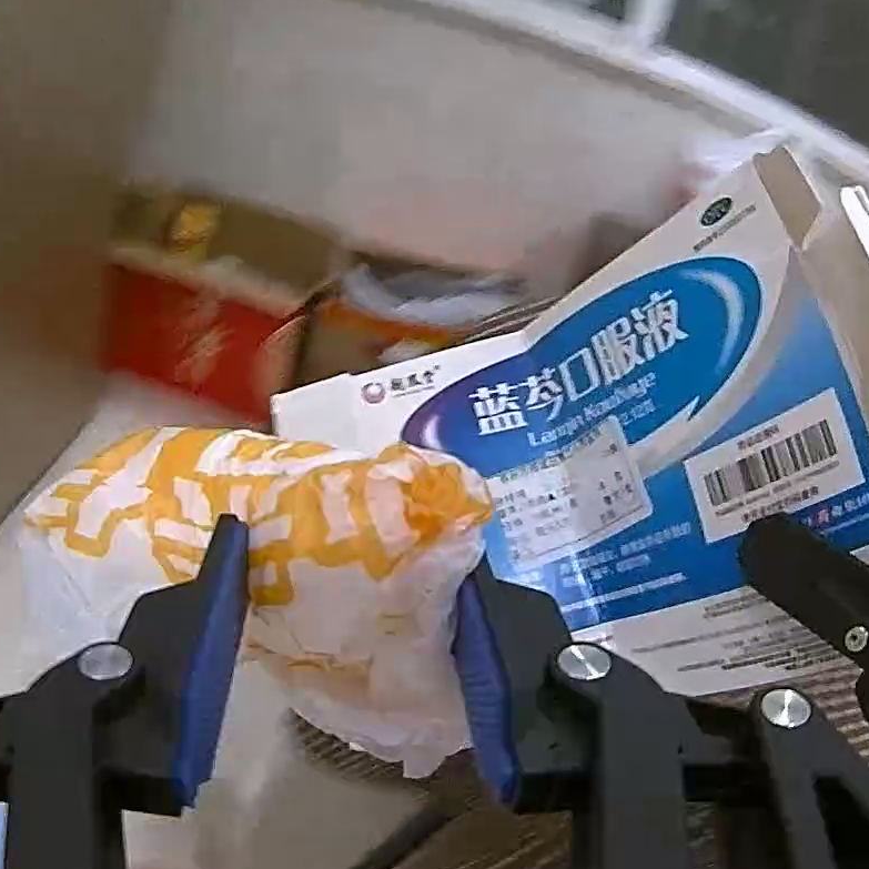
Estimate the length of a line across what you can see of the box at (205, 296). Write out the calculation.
Real span: about 43.0 cm
Opposite edges: (172, 385), (242, 202)
Span in the image = sqrt((242 - 172)^2 + (385 - 202)^2) = 196 px
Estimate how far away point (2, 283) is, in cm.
89.3
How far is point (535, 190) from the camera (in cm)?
132.5
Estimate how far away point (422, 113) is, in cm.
130.8
